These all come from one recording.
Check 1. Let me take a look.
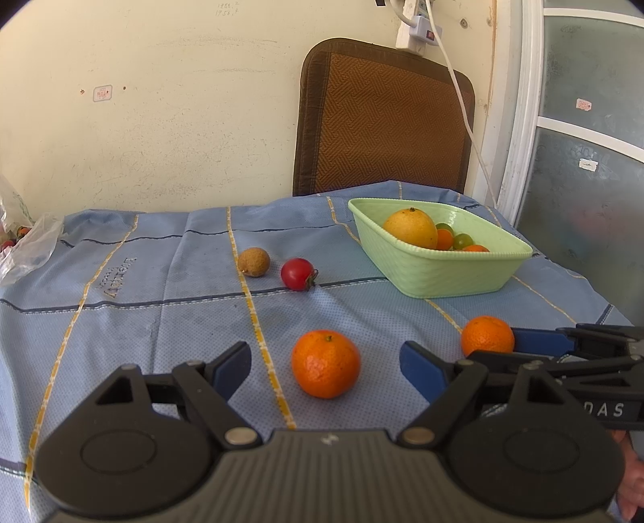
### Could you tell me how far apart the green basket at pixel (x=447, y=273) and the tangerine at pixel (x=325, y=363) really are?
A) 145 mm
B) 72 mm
A

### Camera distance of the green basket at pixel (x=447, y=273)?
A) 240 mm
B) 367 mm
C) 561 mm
A

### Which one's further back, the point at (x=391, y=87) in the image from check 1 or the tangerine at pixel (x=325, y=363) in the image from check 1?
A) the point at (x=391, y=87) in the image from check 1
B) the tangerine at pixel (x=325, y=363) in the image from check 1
A

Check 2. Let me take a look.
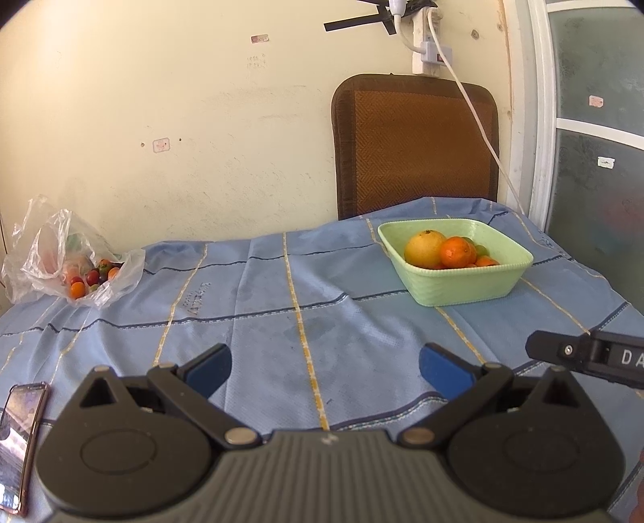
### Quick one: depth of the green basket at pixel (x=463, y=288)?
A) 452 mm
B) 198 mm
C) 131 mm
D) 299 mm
D

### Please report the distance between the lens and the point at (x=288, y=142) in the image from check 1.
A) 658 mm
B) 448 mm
B

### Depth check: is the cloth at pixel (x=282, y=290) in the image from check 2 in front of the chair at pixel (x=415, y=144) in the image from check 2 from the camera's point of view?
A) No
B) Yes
B

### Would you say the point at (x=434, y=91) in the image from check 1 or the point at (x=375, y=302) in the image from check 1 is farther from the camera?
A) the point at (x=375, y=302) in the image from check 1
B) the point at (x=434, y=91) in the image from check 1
B

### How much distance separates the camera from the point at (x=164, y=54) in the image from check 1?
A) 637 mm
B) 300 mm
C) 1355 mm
B

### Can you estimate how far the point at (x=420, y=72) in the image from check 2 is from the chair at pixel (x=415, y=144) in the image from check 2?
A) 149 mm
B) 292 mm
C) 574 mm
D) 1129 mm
A

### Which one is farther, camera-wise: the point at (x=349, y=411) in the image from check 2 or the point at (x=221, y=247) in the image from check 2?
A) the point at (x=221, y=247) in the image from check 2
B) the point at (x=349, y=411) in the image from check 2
A

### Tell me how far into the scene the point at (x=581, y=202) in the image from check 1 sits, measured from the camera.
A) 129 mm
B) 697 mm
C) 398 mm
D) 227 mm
C

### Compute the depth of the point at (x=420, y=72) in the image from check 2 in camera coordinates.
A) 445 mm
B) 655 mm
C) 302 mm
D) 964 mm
A

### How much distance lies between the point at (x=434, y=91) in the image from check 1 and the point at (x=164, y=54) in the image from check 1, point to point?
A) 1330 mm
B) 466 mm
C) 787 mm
B

